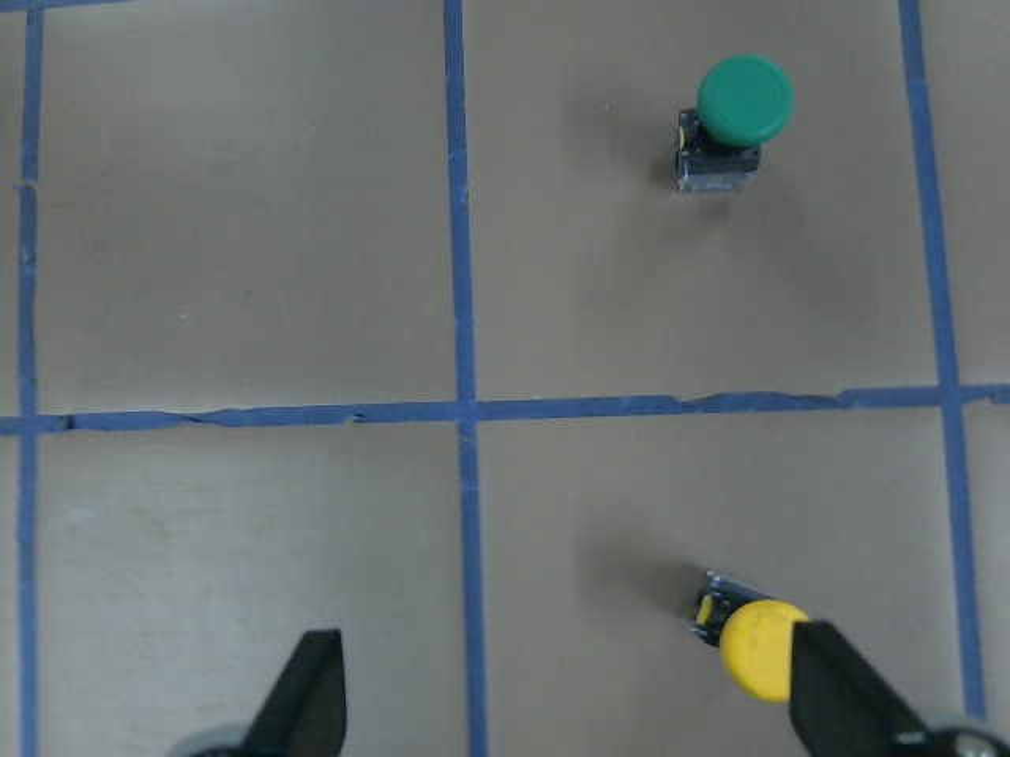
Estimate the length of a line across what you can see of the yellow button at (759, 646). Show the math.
Real size ≈ 3.6 cm
Endpoints: (748, 693), (771, 599)
Size in the image = √((771 - 748)² + (693 - 599)²) = 97 px
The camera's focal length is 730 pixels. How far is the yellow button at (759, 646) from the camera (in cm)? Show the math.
Distance = focal length × real size / size in the image = 730 × 3.6 / 97 = 27.1 cm
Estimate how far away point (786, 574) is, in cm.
35.5
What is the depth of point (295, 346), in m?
0.38
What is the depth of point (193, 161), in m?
0.39
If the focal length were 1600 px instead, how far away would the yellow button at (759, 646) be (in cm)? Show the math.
Distance = focal length × real size / size in the image = 1600 × 3.6 / 97 = 59.4 cm
